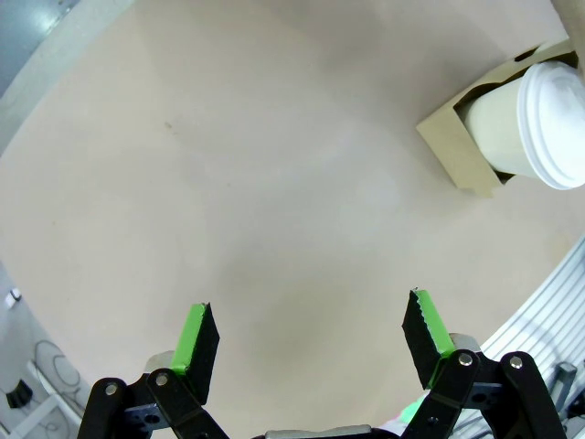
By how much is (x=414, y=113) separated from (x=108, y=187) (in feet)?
1.155

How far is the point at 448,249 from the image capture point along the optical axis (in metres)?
0.341

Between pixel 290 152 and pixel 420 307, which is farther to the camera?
pixel 290 152

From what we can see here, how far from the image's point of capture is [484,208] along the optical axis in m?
0.337

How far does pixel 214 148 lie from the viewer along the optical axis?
0.335 m

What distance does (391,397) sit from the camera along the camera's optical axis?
0.356m

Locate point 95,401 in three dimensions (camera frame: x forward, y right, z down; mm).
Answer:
(77, -59, 54)

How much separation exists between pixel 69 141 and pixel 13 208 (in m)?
0.137

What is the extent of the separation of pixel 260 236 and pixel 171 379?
255mm

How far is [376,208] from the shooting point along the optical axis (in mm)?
338

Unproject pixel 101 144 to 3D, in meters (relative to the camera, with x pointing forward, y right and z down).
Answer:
(0.335, -0.223, -0.094)

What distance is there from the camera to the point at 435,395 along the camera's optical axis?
77 millimetres

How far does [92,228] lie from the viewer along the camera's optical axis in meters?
0.343

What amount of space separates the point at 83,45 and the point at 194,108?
1.380m

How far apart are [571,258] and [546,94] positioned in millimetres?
352

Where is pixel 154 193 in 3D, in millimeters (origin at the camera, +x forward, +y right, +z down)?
(339, -151, -34)

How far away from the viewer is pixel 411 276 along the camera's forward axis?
344 mm

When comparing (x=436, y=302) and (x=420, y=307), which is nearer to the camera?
(x=420, y=307)

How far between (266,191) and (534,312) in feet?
1.295

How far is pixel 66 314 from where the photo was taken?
351mm

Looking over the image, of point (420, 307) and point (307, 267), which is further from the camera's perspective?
point (307, 267)
